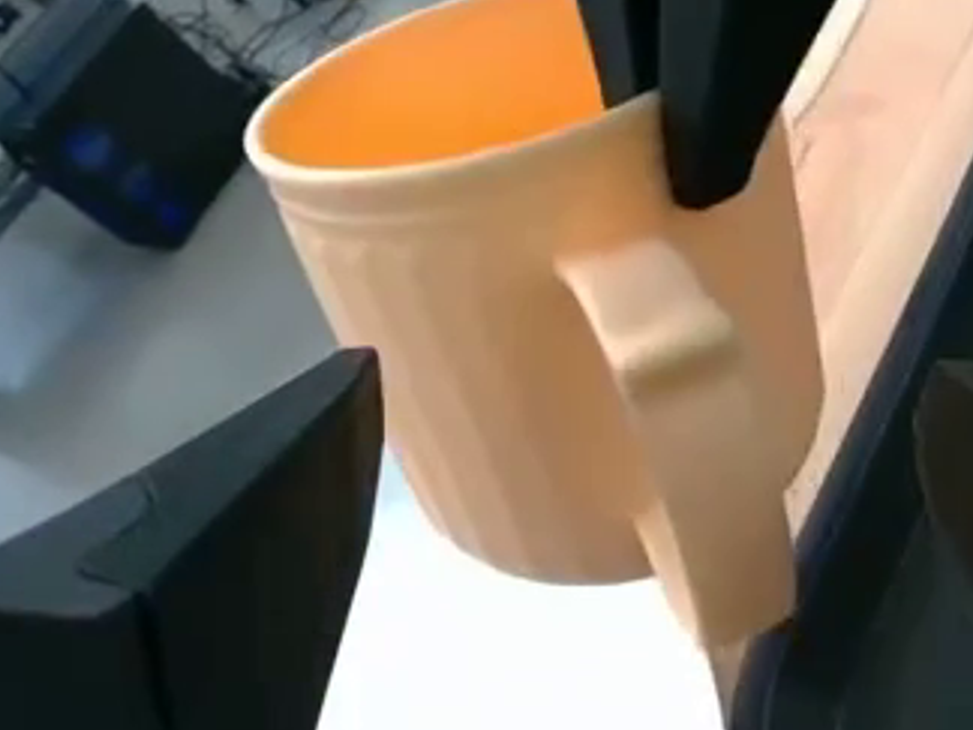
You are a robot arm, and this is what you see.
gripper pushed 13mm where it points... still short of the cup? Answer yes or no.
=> yes
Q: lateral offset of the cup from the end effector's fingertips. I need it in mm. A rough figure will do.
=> left by 7mm
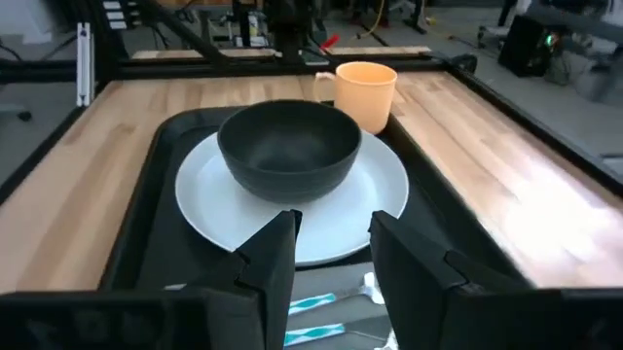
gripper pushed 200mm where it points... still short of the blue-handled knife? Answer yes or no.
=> no
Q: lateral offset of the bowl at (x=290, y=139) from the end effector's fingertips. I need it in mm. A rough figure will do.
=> left by 35mm
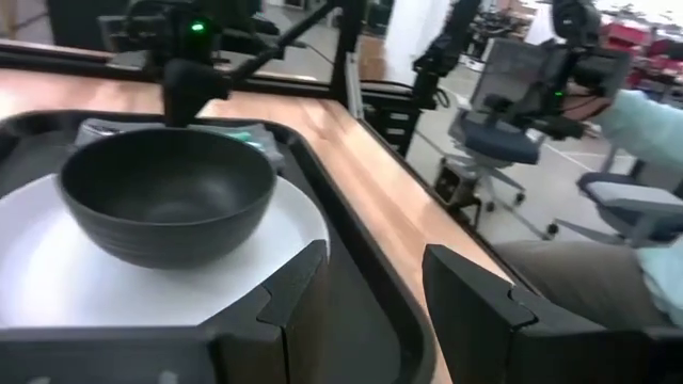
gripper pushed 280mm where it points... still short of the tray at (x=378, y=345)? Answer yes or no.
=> no
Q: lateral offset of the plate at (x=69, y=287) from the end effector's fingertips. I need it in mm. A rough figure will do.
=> left by 206mm
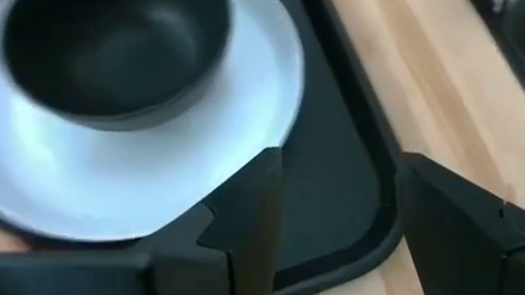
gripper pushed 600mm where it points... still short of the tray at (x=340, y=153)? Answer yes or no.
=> no
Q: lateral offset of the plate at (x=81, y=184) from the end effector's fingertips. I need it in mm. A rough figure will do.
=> left by 183mm
